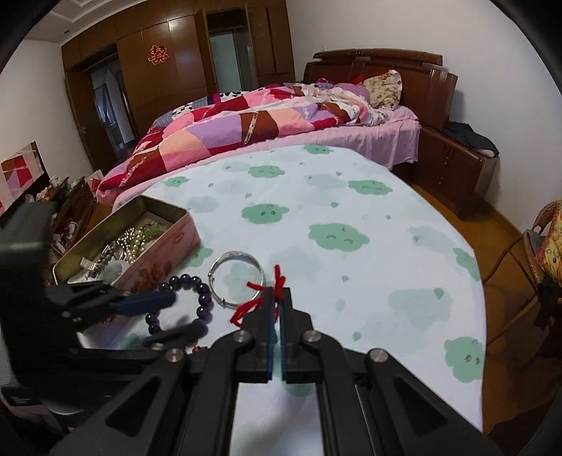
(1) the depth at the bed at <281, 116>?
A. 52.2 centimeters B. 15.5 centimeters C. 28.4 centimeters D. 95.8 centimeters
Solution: D
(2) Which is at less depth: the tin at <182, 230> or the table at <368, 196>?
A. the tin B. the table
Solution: A
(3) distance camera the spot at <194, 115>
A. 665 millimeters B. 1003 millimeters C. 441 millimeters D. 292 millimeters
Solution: B
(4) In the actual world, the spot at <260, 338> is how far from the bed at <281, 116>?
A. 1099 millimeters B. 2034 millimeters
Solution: A
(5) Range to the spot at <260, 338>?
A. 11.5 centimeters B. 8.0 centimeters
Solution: B
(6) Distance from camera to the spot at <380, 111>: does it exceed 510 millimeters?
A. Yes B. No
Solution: A
